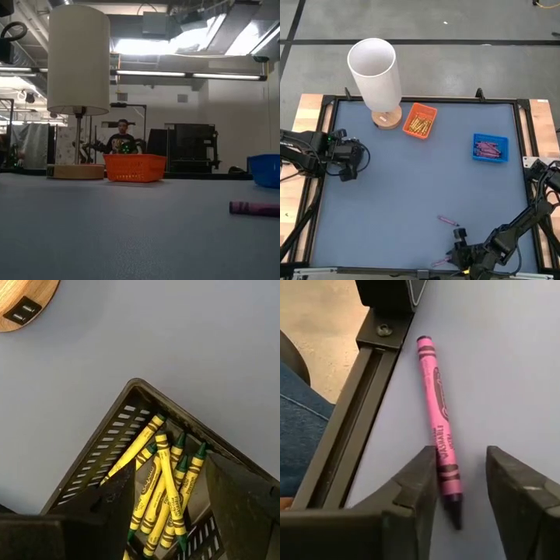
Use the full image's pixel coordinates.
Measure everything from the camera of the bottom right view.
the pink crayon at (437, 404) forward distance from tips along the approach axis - 14 millimeters
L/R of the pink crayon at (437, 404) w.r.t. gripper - Left
